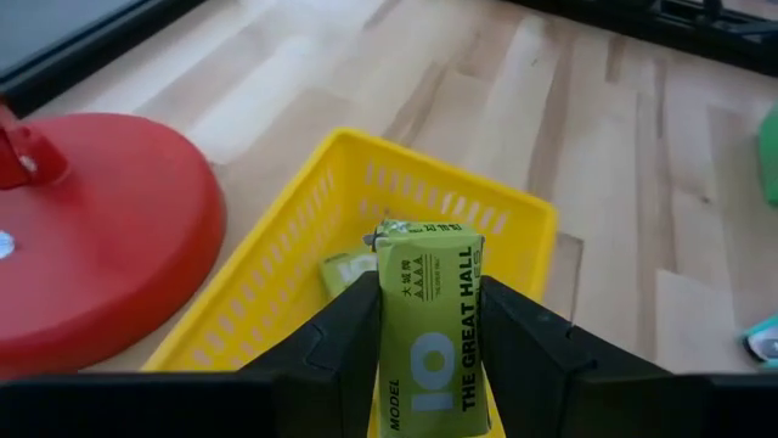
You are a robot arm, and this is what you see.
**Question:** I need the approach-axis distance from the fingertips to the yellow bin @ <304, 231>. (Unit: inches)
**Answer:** 3.3 inches.

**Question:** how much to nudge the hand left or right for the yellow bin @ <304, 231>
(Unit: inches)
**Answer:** 2.1 inches left.

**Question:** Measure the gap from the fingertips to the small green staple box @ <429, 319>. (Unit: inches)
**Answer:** 0.6 inches.

